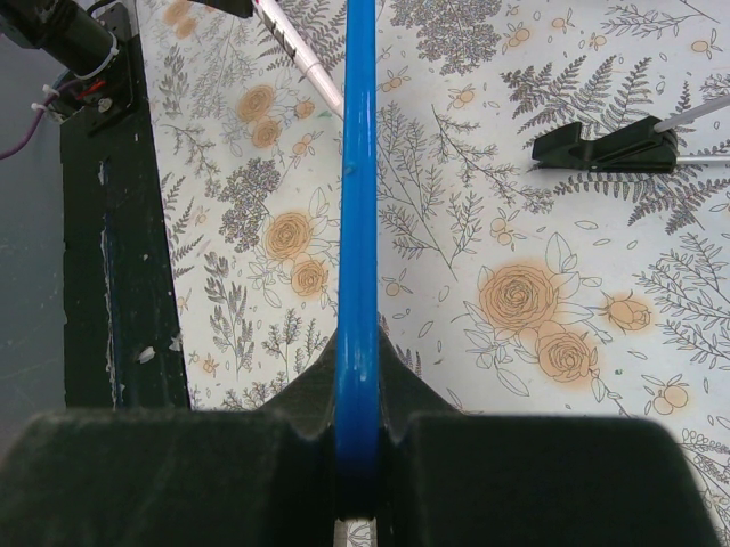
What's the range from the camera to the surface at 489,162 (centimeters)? It's roughly 29 cm from the lens.
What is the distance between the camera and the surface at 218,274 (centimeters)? Around 35 cm.
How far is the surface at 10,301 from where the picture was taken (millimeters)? 443 mm, roughly.
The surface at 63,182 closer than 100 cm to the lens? Yes.
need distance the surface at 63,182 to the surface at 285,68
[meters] Just about 0.28 m.
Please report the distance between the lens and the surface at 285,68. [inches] Looks like 16 in.
